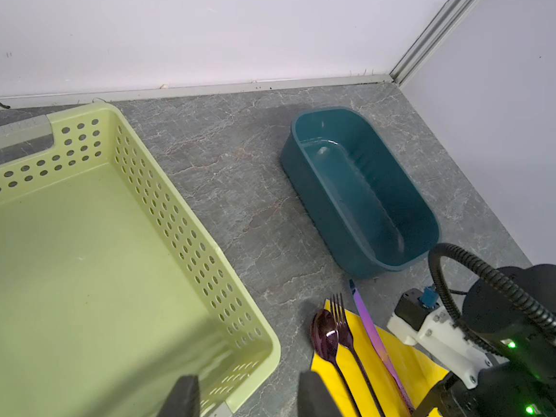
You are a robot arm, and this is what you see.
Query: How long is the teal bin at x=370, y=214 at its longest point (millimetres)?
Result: Roughly 257 mm.
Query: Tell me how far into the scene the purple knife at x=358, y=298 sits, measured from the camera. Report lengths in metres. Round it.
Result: Roughly 0.43 m.
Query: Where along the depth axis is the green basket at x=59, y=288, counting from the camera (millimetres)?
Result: Roughly 316 mm.
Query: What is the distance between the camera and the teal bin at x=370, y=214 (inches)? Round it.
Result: Roughly 20 in.
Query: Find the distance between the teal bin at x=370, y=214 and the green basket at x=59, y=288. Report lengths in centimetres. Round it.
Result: Roughly 43 cm.
